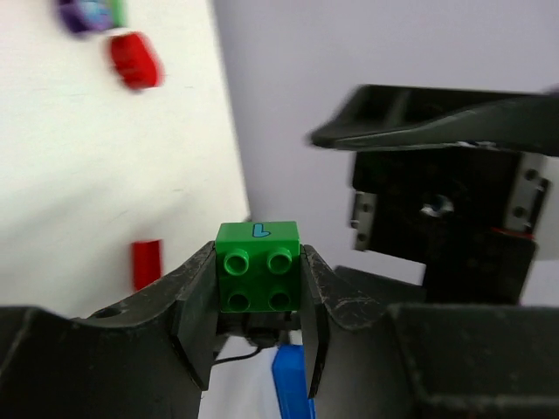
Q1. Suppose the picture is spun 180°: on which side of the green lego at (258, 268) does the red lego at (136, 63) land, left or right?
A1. right

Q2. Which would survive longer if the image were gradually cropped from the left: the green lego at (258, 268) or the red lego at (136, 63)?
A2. the green lego

